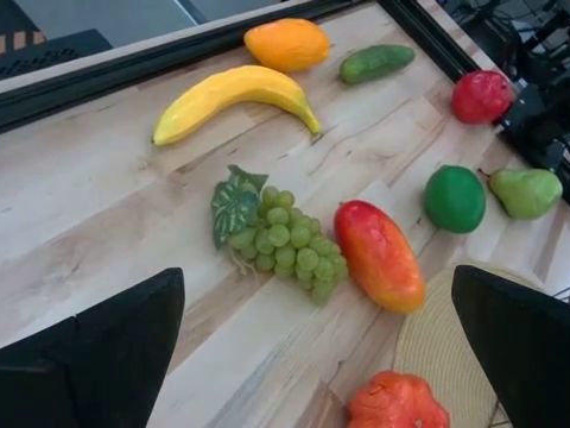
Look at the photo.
I need the width of the lime. Use a full sentence.
A gripper closing on the lime needs an opening of about 7 cm.

i need the depth for the lime
Use a full sentence.
The distance between the camera and the lime comes out to 44 cm.

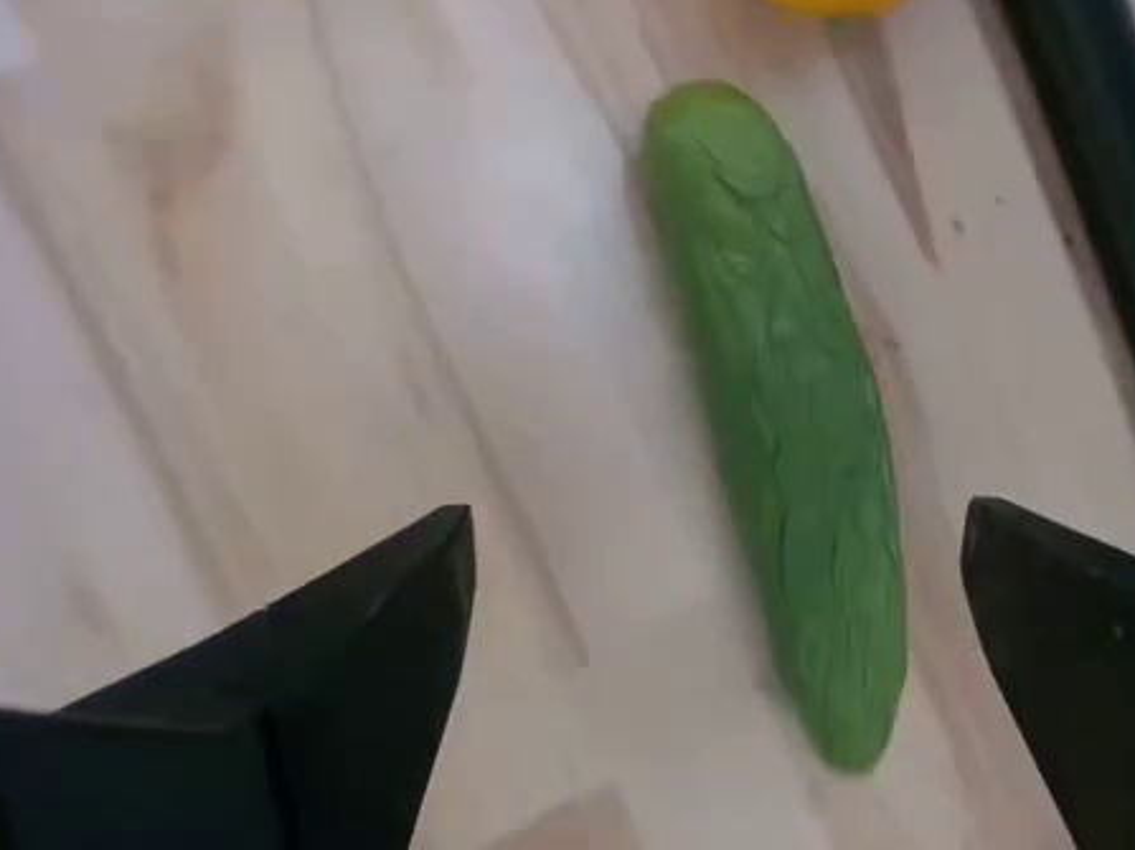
I need the width of the cucumber. Use a full sentence.
A gripper closing on the cucumber needs an opening of about 4 cm.

i need the depth for the cucumber
Use a full sentence.
The distance between the camera and the cucumber comes out to 18 cm.

